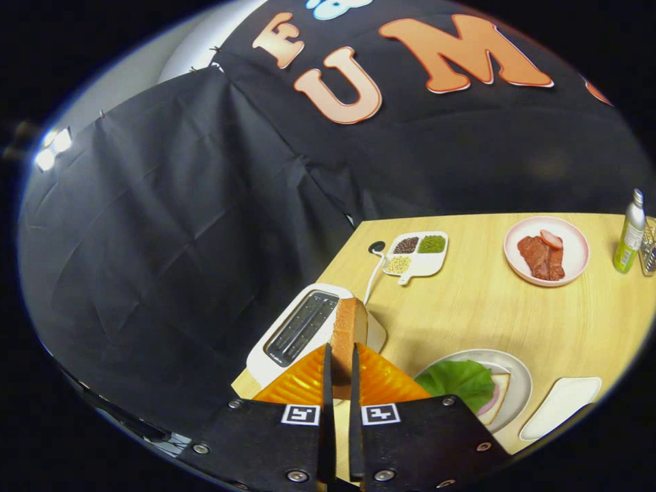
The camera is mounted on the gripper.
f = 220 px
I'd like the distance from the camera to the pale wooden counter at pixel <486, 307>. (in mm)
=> Along the camera's viewing axis, the pale wooden counter at pixel <486, 307> is 317mm out.
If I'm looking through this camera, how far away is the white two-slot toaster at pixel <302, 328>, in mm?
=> The camera sees the white two-slot toaster at pixel <302, 328> at a depth of 312mm.
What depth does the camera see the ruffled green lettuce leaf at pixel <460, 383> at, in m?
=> Relative to the camera, the ruffled green lettuce leaf at pixel <460, 383> sits at a depth of 0.217m.
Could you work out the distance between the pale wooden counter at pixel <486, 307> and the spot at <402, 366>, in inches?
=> Straight-line distance, the pale wooden counter at pixel <486, 307> to the spot at <402, 366>: 7.7in.
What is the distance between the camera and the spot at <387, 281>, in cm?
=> Seen from the camera, the spot at <387, 281> lies at a depth of 53.2cm.
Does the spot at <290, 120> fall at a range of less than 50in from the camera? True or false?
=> True
